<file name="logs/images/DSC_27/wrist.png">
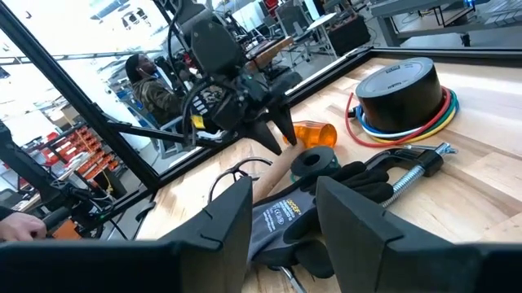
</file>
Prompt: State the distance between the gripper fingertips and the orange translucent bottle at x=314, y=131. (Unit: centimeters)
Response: 35.2 centimetres.

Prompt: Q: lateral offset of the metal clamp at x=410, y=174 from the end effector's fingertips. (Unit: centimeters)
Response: 15.5 centimetres right.

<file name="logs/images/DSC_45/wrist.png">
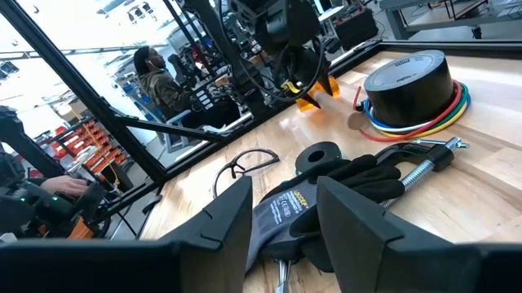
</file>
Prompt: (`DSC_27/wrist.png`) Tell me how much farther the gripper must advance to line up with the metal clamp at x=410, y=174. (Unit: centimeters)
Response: 16.3 centimetres.

